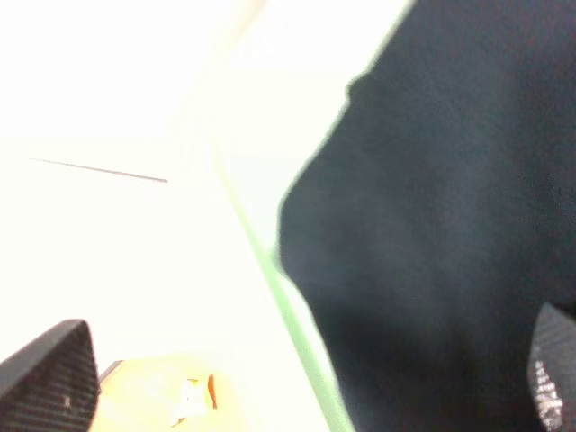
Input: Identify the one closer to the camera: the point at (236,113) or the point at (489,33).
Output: The point at (489,33)
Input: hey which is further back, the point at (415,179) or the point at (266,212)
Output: The point at (266,212)
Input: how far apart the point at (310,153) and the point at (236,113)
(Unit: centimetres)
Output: Approx. 5.6 cm
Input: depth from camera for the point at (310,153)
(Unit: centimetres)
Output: Approx. 24.7 cm
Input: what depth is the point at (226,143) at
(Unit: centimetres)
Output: Approx. 28.4 cm
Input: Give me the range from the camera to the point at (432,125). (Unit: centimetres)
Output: Approx. 20.3 cm
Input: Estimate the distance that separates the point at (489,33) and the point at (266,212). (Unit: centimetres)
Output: Approx. 12.3 cm
